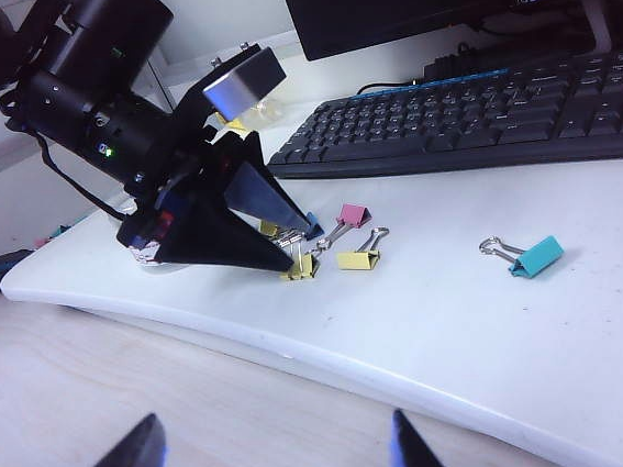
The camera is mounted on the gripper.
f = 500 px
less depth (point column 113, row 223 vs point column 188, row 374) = point column 188, row 374
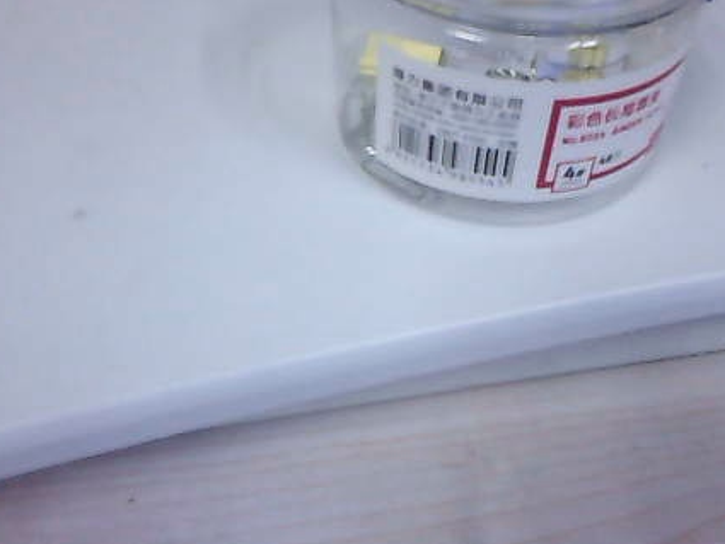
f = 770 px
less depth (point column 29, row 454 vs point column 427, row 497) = point column 29, row 454
